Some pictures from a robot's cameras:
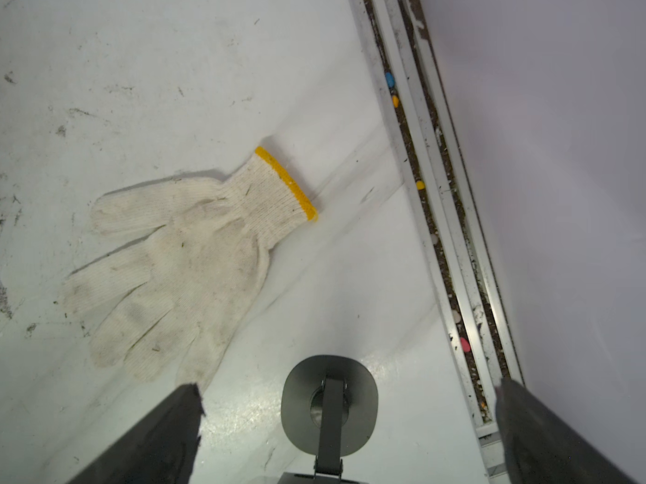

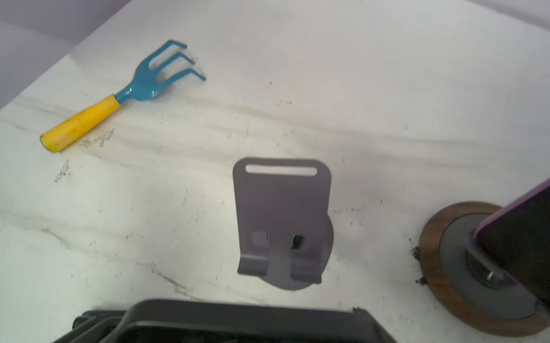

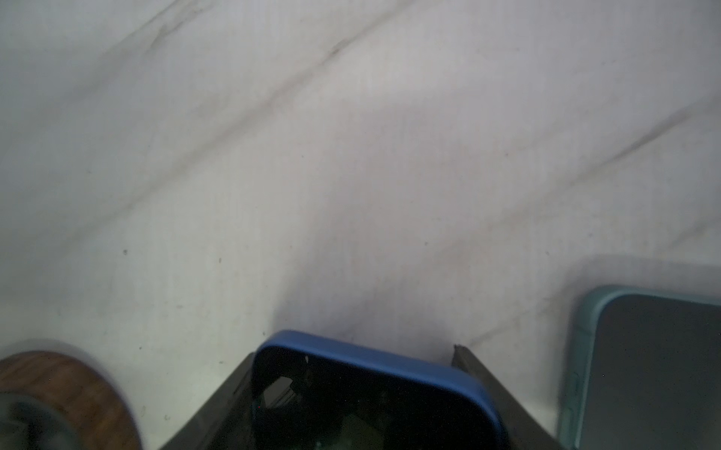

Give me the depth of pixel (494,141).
About 9.4 cm
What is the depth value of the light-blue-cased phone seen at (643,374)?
About 8.5 cm
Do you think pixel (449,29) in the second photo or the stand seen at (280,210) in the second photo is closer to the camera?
The stand seen at (280,210) in the second photo
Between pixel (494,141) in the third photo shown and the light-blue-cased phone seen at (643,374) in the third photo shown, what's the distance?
About 8.9 cm
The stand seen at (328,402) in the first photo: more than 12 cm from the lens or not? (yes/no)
Yes
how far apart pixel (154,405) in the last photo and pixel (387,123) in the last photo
About 14.6 cm
